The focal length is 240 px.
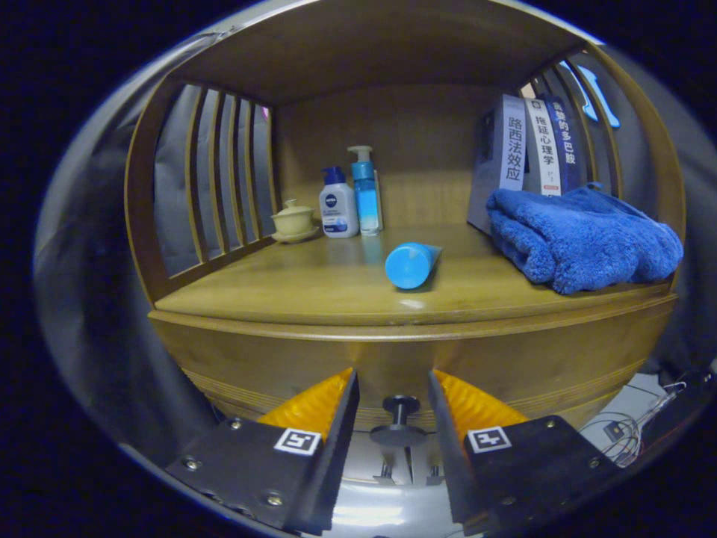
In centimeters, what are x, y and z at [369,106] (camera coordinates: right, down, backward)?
(0.3, -37.7, -39.0)

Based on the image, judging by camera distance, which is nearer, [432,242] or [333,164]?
[432,242]

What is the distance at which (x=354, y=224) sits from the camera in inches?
16.02

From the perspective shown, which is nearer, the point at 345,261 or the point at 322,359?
the point at 322,359

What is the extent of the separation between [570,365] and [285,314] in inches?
8.10

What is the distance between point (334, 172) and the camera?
382 millimetres

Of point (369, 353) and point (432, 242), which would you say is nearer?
point (369, 353)

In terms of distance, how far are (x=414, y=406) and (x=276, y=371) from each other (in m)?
0.099

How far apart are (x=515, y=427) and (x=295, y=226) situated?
1.381 ft

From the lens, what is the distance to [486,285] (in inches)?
6.20

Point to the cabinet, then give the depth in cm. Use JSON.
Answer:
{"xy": [408, 359], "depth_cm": 13.0}

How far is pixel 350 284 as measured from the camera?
198 millimetres

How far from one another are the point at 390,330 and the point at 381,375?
3.5 cm

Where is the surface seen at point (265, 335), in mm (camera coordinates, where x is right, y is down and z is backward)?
(-63, 48, -148)

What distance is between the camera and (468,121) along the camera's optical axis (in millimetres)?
362

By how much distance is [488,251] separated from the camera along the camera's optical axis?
0.237 metres

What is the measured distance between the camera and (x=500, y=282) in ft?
0.517

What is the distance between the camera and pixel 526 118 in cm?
21.3
